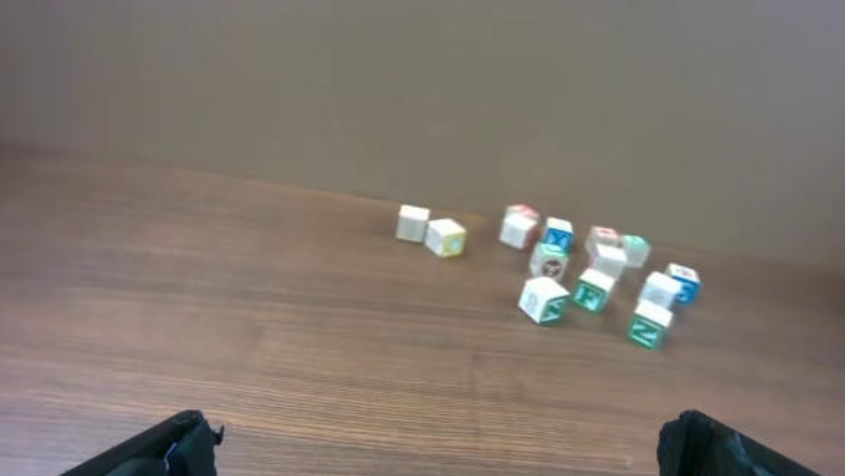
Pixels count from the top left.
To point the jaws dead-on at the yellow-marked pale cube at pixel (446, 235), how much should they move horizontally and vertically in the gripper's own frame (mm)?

1 millimetre to the left; 124 millimetres down

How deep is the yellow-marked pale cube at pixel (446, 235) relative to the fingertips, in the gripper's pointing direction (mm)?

About 406 millimetres

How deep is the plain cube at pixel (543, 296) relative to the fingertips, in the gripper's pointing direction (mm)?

About 311 millimetres

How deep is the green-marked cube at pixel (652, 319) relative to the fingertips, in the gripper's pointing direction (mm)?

About 301 millimetres

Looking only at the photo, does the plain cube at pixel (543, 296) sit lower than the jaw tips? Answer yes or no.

No

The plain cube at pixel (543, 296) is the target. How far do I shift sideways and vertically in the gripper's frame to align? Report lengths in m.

0.088 metres to the right and 0.146 metres down

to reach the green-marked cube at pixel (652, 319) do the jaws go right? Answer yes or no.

Yes

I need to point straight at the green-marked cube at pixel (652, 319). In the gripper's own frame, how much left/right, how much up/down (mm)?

188 millimetres to the right and 163 millimetres down

